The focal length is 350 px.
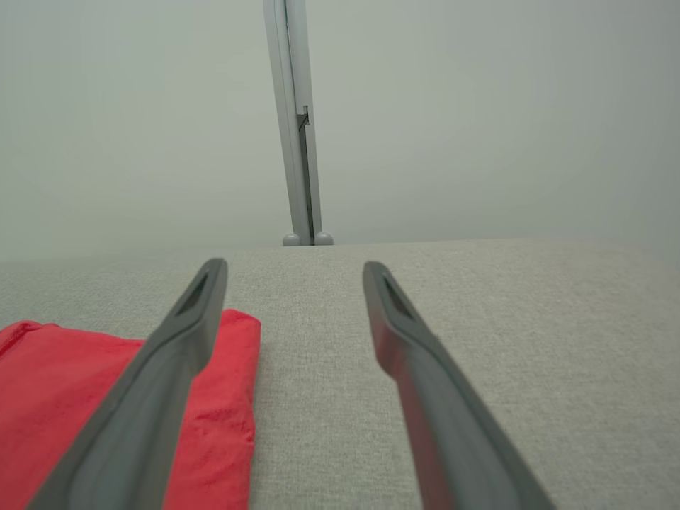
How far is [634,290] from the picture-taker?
1.102 feet

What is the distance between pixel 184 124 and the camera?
0.631m

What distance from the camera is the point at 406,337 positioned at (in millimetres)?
81

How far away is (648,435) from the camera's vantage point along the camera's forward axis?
21.1 cm

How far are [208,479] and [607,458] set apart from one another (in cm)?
21.6

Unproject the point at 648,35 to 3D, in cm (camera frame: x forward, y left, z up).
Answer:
(54.5, -47.1, 33.5)

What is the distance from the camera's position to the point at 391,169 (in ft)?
2.187

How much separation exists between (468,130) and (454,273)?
0.368 meters

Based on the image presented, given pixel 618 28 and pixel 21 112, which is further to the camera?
pixel 21 112

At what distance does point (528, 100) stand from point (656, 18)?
201 millimetres

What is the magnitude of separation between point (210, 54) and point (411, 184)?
43.4 centimetres

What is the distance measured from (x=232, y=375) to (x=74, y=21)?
72.4 centimetres

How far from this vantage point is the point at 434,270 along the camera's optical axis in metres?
0.374

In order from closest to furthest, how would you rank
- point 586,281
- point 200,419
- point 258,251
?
point 200,419 → point 586,281 → point 258,251

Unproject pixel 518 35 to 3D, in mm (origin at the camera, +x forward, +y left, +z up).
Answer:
(553, -276, 343)

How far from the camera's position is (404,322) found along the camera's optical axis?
3.30 inches

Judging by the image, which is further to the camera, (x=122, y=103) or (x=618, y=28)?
(x=122, y=103)

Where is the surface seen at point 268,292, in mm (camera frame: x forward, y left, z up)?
(344, 73, -37)

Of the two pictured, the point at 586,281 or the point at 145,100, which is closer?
the point at 586,281

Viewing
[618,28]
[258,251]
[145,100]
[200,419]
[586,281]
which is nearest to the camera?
[200,419]

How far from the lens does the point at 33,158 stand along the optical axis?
667 millimetres

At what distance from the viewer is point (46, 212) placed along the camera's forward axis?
2.401ft

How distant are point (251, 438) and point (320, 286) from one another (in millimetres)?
175
